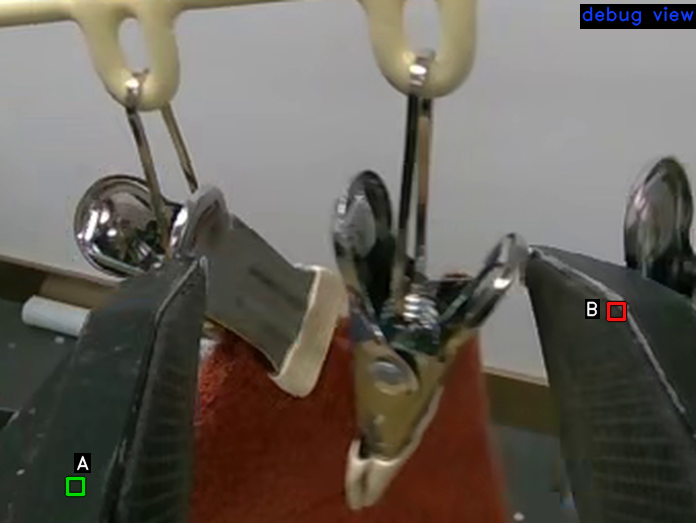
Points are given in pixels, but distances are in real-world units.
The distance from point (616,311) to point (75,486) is 53 mm.
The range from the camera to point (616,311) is 82 mm.
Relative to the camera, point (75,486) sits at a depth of 63 mm.
